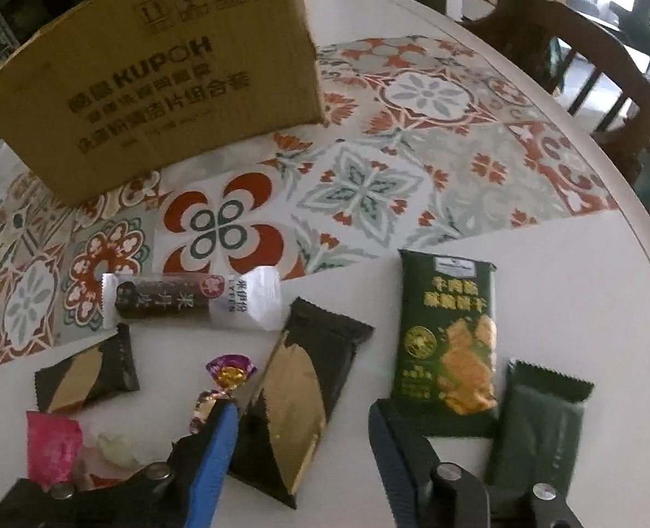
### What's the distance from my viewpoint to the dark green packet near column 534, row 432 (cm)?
11.3 centimetres

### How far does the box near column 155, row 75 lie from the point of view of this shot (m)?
0.168 metres

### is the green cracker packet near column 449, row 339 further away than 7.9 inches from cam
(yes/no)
no

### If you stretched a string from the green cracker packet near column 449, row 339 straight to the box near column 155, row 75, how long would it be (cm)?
21.9 centimetres

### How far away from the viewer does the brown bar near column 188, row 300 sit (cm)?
15.7 centimetres

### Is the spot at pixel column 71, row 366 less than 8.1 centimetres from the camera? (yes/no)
no

